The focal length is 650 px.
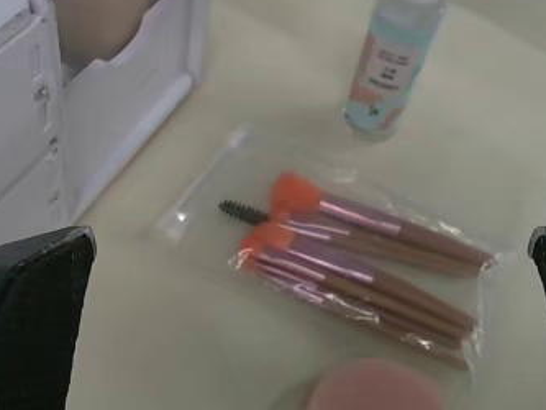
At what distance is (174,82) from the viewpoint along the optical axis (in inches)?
12.64

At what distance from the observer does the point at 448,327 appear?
277mm

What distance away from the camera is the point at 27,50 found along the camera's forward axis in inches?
7.38

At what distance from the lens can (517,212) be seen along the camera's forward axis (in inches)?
13.20

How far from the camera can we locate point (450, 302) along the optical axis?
0.953 ft

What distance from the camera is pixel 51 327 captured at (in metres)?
0.08

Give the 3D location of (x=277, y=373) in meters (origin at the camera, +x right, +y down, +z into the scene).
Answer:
(0.002, 0.067, 0.257)

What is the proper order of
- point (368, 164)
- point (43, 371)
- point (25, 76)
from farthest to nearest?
point (368, 164) → point (25, 76) → point (43, 371)

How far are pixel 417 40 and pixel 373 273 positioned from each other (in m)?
0.11

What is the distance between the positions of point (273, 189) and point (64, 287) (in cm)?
23.4

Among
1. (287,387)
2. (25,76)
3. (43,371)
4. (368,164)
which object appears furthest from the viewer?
(368,164)

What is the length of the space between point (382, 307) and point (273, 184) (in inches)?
3.32

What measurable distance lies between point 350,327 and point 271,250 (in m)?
0.05

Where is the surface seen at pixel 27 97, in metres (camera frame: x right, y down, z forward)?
(-0.076, -0.033, 0.195)

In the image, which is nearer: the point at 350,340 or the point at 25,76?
the point at 25,76

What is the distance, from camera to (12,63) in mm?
184

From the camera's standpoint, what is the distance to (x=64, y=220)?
10.14 inches

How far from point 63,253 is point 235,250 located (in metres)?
0.21

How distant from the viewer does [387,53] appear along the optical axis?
1.020ft

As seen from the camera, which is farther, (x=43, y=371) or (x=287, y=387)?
(x=287, y=387)

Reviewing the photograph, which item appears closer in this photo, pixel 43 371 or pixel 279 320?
pixel 43 371

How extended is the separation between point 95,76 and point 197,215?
85 millimetres

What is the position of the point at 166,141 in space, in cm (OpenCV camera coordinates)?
(-5.5, -3.3, 33.4)
